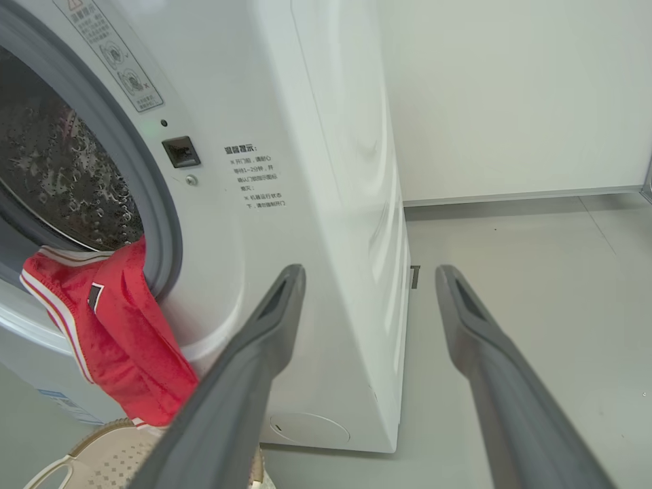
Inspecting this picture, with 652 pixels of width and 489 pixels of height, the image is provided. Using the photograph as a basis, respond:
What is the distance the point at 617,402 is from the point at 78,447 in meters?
0.789

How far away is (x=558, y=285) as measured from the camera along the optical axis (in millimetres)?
676

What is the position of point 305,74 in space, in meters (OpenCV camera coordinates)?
(-0.015, -0.120, 0.245)

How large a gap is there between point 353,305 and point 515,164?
0.722 metres

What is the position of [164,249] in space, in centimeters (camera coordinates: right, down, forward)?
(-15.4, 0.5, 32.8)

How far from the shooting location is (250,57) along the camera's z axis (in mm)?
200

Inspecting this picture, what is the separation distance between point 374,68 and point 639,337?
2.135ft

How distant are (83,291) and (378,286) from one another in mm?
354

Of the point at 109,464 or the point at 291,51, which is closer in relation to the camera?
the point at 291,51

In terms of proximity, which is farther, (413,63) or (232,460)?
(413,63)

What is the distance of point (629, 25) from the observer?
62.1 cm

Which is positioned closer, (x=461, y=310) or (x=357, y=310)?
(x=461, y=310)

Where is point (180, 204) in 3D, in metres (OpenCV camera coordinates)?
(-0.123, -0.034, 0.296)

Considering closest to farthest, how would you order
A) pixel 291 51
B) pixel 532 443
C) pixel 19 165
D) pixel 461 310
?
pixel 532 443 < pixel 461 310 < pixel 291 51 < pixel 19 165

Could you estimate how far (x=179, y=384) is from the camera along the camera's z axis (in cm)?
38.2

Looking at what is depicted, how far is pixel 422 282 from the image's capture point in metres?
0.795

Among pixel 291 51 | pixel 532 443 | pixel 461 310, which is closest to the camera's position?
pixel 532 443

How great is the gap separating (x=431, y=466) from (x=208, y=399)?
0.517m

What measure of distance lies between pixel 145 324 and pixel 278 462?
0.323m

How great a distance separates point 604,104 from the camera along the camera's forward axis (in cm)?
70.0

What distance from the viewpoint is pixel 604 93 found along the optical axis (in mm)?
690

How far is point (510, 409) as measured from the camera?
6.0 cm

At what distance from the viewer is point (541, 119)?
74.9 cm
